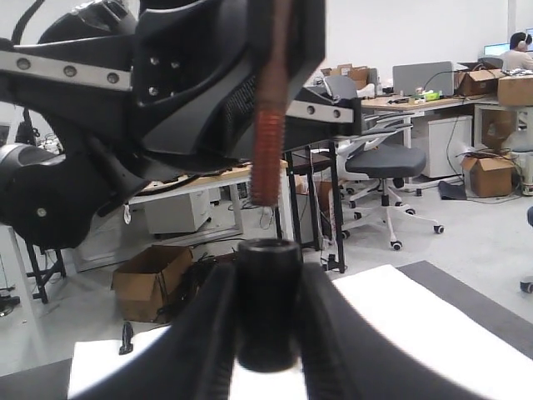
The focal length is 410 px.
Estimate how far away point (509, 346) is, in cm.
56.7
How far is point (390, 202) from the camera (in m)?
2.89
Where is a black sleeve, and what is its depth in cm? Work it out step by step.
Position in the image: (268, 321)
Endpoints: (269, 238), (269, 372)
Apparent size = 372 − 238 = 134 px
Physical size ≈ 3.4 cm
Depth = focal length × physical size / apparent size = 410 × 3.4 / 134 = 10.4 cm
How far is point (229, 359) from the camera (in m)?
0.10
